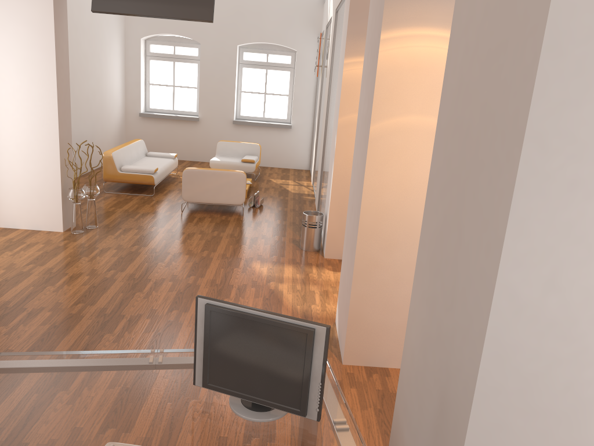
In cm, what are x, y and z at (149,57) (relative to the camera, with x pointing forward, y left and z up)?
(1164, 334, 375)

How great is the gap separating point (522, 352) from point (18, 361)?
1957 mm

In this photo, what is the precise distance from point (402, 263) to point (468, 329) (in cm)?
222

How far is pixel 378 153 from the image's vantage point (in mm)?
3362

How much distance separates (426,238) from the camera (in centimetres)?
183

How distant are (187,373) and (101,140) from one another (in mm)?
9110

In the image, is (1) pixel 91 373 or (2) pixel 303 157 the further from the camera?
(2) pixel 303 157

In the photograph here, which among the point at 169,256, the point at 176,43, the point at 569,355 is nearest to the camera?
the point at 569,355

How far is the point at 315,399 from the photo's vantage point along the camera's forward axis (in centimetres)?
184

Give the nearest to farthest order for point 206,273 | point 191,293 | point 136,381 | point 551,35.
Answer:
1. point 551,35
2. point 136,381
3. point 191,293
4. point 206,273

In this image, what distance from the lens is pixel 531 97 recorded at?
1102 mm

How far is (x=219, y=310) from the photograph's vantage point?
1.88 m

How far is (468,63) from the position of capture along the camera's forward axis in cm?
152

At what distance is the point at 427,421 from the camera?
166 centimetres

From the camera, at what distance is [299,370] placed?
1823 mm

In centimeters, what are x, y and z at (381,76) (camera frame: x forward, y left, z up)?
(323, -53, 92)

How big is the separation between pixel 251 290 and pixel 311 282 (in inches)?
26.6

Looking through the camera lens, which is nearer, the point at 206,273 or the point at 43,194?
the point at 206,273

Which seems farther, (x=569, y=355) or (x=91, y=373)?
(x=91, y=373)

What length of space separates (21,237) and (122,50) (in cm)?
656

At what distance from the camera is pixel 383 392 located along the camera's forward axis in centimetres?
346

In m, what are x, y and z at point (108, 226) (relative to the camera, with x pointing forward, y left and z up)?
(6.55, 2.40, -0.05)

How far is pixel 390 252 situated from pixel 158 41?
983 centimetres
